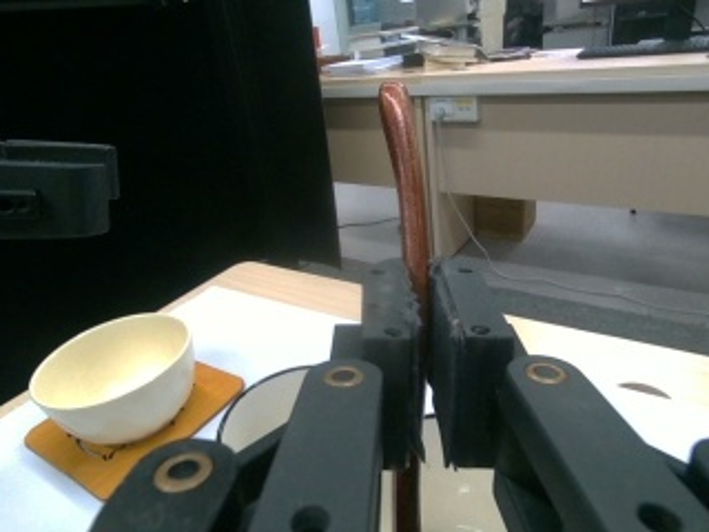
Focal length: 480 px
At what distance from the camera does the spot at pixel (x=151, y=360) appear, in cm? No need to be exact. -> Its depth is about 45 centimetres.
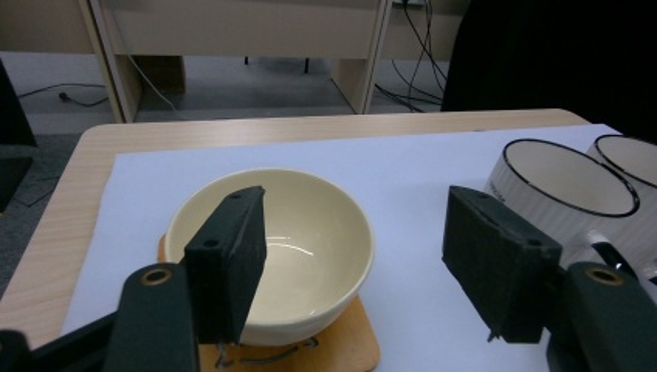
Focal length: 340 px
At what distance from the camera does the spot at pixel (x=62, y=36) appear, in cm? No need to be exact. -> Its depth is about 128 centimetres.
